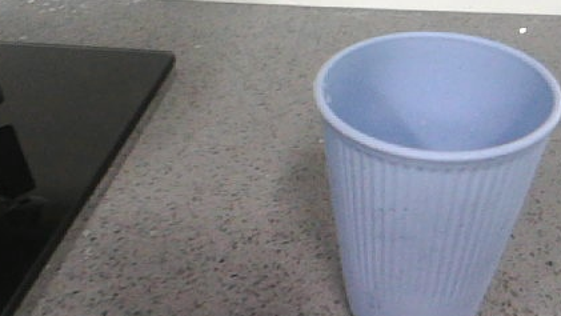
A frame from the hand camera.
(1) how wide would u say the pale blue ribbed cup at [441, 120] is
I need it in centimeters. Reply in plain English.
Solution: The pale blue ribbed cup at [441, 120] is approximately 7.0 cm in width.
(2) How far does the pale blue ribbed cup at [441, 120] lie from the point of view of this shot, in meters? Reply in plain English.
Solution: From the viewpoint of this photo, the pale blue ribbed cup at [441, 120] is 0.262 m away.
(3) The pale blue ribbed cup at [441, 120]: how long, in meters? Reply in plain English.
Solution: The real-world length of the pale blue ribbed cup at [441, 120] comes to approximately 0.114 m.
